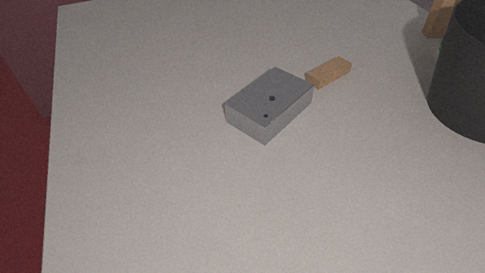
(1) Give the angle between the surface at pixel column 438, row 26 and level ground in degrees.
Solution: 90 degrees
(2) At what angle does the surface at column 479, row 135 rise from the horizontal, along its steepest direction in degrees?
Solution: 81 degrees
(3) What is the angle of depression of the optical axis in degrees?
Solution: 47 degrees
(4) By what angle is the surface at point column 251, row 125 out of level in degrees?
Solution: 90 degrees
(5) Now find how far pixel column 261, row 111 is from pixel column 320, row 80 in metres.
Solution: 0.120 m
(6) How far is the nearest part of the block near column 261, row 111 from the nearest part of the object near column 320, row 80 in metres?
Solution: 0.030 m
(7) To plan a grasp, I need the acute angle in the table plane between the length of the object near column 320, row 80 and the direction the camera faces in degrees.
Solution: 55 degrees
